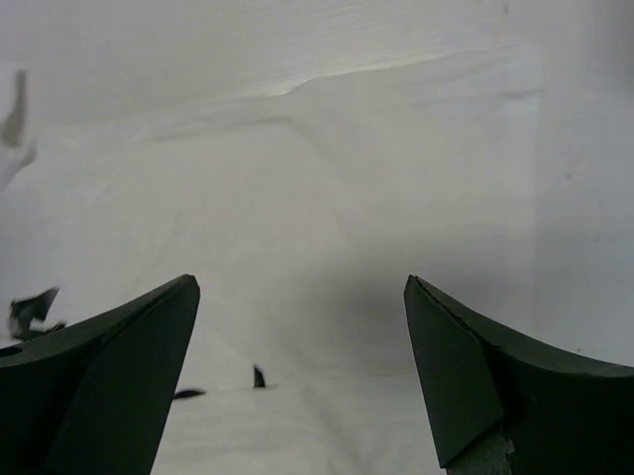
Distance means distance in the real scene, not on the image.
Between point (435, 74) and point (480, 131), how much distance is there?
0.047 m

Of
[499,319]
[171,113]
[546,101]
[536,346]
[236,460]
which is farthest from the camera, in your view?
[236,460]

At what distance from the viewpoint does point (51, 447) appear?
70mm

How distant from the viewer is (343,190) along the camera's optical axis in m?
0.271

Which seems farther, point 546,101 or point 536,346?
point 546,101

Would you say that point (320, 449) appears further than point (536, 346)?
Yes

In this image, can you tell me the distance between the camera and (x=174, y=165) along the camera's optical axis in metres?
0.295

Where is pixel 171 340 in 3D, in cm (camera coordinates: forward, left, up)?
(12.5, 4.7, -3.1)

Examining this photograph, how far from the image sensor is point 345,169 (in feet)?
0.880

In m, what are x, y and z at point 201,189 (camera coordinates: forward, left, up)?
(0.293, 0.088, 0.041)

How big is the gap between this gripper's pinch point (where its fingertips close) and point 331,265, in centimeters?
13.1

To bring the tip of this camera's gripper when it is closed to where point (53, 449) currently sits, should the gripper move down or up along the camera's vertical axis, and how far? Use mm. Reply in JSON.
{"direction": "down", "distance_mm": 22}

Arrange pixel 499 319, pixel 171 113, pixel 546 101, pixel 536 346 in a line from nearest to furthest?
pixel 536 346 < pixel 546 101 < pixel 499 319 < pixel 171 113

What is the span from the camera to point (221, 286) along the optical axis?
30.1 centimetres

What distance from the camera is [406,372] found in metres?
0.278

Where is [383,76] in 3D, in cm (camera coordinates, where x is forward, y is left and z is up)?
(25.5, -4.4, 11.0)

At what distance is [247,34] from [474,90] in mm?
159

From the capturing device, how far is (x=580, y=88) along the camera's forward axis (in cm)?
23.2

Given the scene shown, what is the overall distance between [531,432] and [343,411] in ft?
0.816

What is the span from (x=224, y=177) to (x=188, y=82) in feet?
0.244

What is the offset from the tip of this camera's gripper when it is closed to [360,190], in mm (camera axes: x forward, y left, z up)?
(119, -36, 53)

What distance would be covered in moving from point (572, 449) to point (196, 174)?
0.920 feet

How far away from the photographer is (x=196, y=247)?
0.301 metres

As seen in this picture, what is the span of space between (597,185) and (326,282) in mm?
184

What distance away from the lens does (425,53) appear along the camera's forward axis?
248 millimetres

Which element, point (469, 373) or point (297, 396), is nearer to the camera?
point (469, 373)

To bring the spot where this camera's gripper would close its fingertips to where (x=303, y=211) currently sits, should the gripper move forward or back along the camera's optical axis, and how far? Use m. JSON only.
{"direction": "forward", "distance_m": 0.129}
